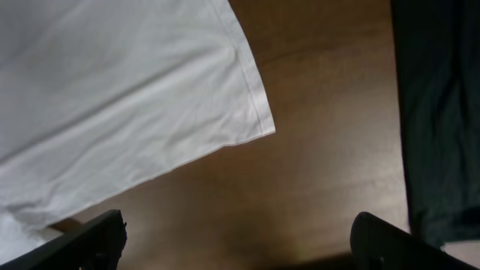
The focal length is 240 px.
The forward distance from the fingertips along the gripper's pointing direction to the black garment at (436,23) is 0.25 m.
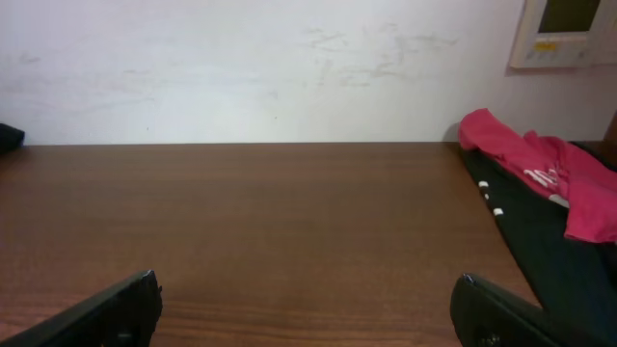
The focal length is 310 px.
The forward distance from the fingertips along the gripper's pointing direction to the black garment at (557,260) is 0.19 m.
